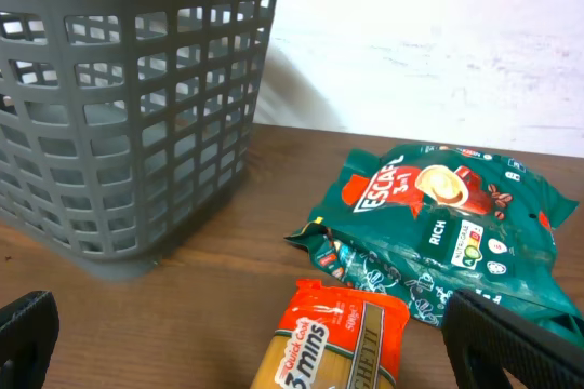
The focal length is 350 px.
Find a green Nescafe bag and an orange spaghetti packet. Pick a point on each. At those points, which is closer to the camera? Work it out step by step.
Green Nescafe bag: pixel (441, 231), depth: about 28.6 cm
Orange spaghetti packet: pixel (339, 346), depth: about 23.7 cm
Depths: 23.7 < 28.6
Closer to the camera: orange spaghetti packet
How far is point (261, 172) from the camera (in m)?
0.481
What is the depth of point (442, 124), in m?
0.583
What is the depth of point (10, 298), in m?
0.283
